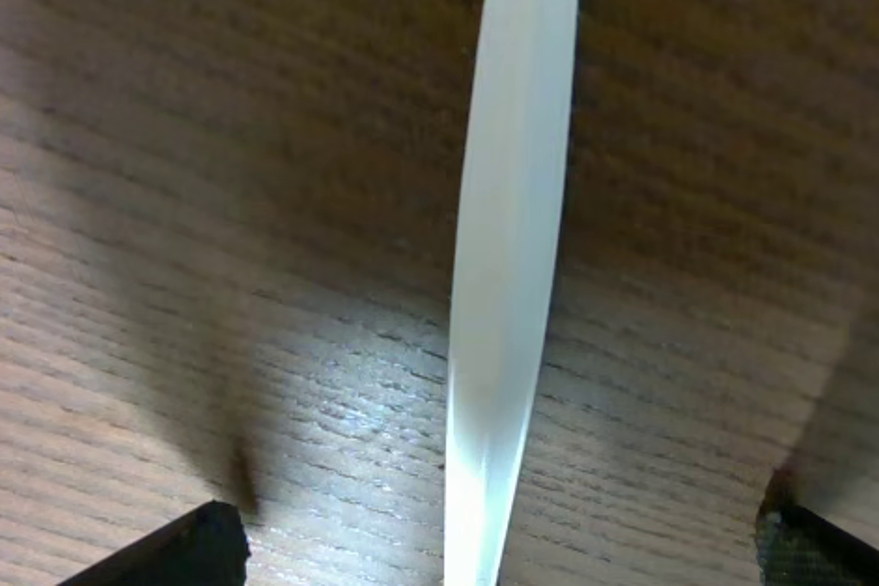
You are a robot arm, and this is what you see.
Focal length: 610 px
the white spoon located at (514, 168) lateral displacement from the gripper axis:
0.3 centimetres right
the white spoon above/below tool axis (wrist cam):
5.8 centimetres up
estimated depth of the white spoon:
6.5 centimetres
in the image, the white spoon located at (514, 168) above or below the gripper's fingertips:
above
